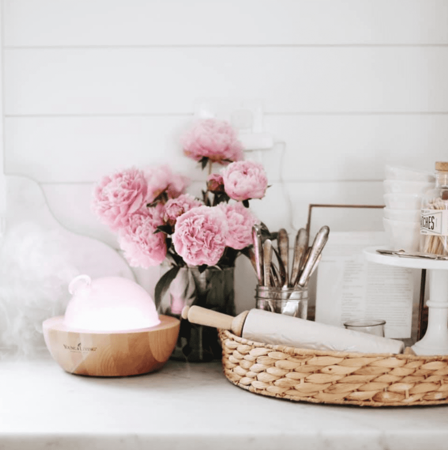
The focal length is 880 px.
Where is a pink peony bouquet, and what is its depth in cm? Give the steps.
Location: (183, 213)
Edge pixels: (114, 231), (265, 176)
Apparent size = √((265 - 114)² + (231 - 176)²) = 161 px
Physical size ≈ 24.9 cm
Depth = focal length × physical size / apparent size = 880 × 24.9 / 161 = 136.1 cm
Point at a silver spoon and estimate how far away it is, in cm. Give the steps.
Location: (314, 254)
Edge pixels: (300, 285), (326, 225)
Apparent size = √((326 - 300)² + (285 - 225)²) = 65 px
Physical size ≈ 10.2 cm
Depth = focal length × physical size / apparent size = 880 × 10.2 / 65 = 138.1 cm
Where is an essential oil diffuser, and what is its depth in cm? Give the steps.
Location: (110, 330)
Edge pixels: (42, 324), (177, 334)
Apparent size = √((177 - 42)² + (334 - 324)²) = 135 px
Physical size ≈ 20.3 cm
Depth = focal length × physical size / apparent size = 880 × 20.3 / 135 = 132.3 cm
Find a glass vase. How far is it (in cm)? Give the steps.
Location: (204, 297)
Edge pixels: (190, 361), (207, 267)
Apparent size = √((207 - 190)² + (361 - 267)²) = 96 px
Physical size ≈ 15.4 cm
Depth = focal length × physical size / apparent size = 880 × 15.4 / 96 = 141.2 cm
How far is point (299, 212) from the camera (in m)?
1.54
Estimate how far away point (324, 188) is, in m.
1.54
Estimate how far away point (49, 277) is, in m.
1.52
